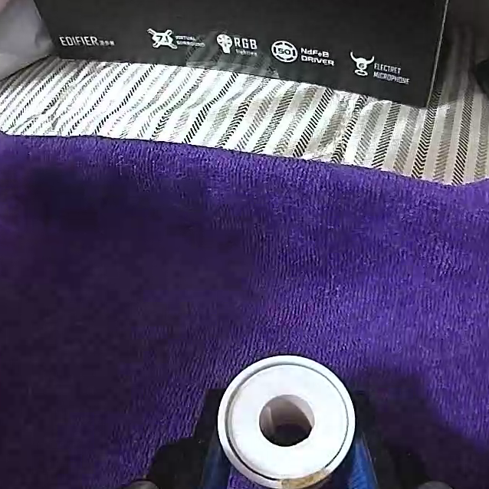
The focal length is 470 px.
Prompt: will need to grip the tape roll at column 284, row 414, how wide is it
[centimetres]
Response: roughly 2.9 cm

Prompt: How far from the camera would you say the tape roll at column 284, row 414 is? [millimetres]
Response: About 103 mm from the camera.

